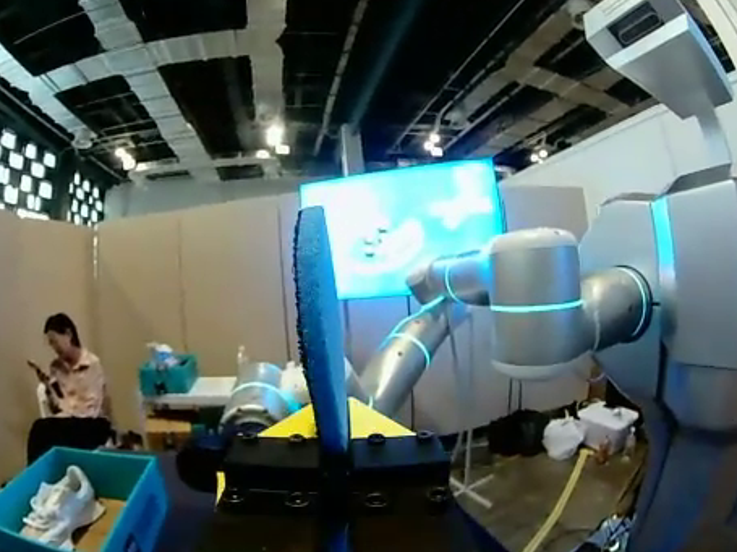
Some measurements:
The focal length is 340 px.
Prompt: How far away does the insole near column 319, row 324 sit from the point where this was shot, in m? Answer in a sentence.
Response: The estimated depth of the insole near column 319, row 324 from the camera is 0.078 meters.

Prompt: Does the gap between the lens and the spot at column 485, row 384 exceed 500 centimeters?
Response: no

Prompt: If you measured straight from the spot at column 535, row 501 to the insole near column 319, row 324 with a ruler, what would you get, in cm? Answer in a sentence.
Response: As the crow flies, the spot at column 535, row 501 to the insole near column 319, row 324 is 206.5 centimeters.

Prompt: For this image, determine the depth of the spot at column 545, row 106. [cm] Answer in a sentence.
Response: The distance between the lens and the spot at column 545, row 106 is 529.1 centimeters.

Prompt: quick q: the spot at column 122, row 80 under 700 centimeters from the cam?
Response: yes

